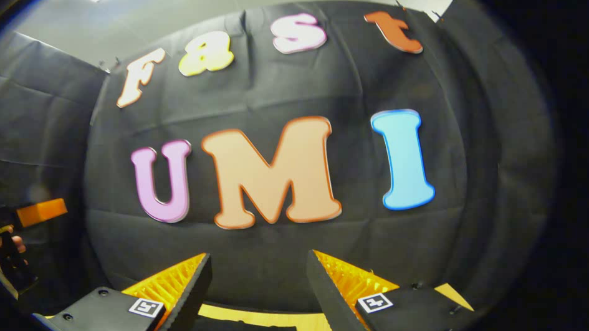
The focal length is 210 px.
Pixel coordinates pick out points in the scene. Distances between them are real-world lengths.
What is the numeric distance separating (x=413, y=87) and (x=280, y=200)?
54.7cm

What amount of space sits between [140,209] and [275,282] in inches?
19.94

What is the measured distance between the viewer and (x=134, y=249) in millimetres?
509

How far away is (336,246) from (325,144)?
0.293 metres

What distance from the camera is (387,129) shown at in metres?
0.502

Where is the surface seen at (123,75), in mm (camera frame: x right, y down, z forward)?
(-688, -476, 565)

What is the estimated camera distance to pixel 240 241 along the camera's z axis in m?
0.496

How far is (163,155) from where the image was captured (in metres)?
0.531

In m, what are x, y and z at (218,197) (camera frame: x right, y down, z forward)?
(-0.198, 0.095, 0.508)

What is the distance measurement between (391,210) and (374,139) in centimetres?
20.9

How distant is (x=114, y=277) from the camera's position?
496 millimetres

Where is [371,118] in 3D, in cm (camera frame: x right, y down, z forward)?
(20.9, -14.3, 50.9)

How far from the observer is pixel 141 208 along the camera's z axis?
0.520 metres

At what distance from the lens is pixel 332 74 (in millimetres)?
518

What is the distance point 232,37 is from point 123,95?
1.595ft

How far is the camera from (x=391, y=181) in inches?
19.37

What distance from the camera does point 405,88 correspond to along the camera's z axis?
0.510m

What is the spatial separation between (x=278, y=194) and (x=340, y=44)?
0.543 metres
